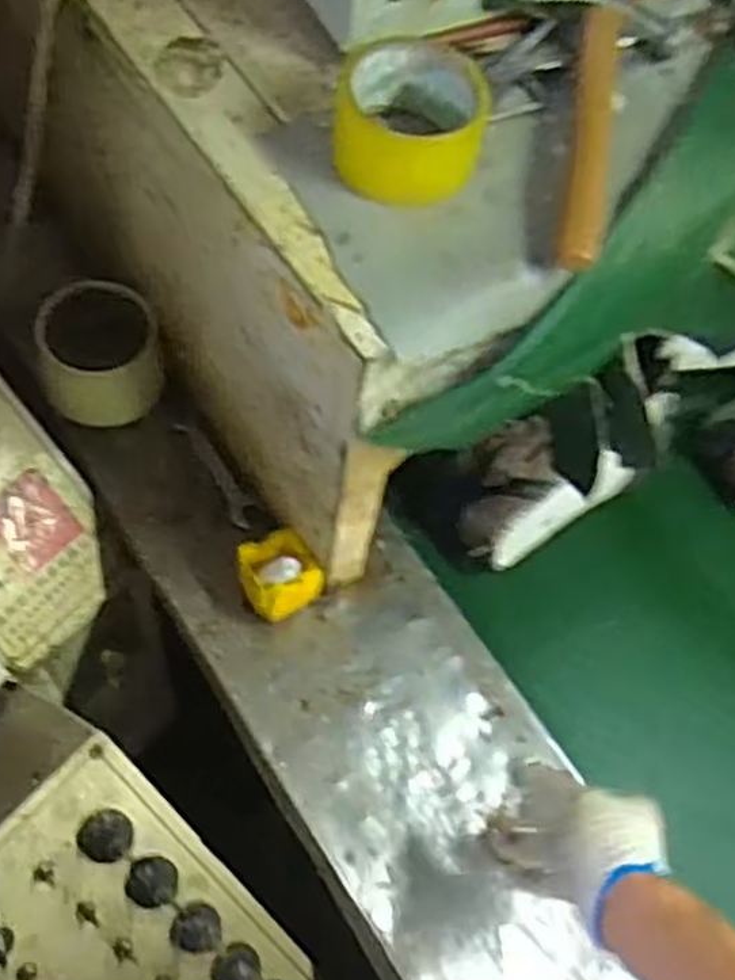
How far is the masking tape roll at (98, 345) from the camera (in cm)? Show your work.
Edges: (98, 280), (98, 429)
Physical span: about 14.2 cm
Span in the image = 429 - 280 = 149 px
Focal length: about 930 px
Depth = focal length * physical span / span in the image = 930 * 14.2 / 149 = 88.6 cm
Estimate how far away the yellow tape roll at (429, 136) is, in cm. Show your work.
Edges: (410, 38), (410, 207)
Physical span: about 11.0 cm
Span in the image = 207 - 38 = 169 px
Depth = focal length * physical span / span in the image = 930 * 11.0 / 169 = 60.5 cm
